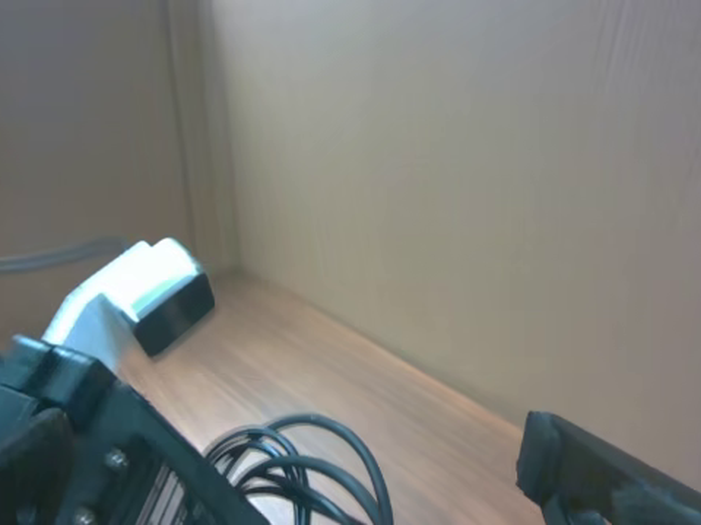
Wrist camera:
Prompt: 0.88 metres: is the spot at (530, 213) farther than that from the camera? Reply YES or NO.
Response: NO

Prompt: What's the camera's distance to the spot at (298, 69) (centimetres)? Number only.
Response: 77.5

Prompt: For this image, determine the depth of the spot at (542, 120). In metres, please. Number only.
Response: 0.536

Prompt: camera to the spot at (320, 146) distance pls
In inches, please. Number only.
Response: 31.4

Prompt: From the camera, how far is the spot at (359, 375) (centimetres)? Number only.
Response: 75.6

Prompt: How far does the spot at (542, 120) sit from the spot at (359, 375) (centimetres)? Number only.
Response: 44.5

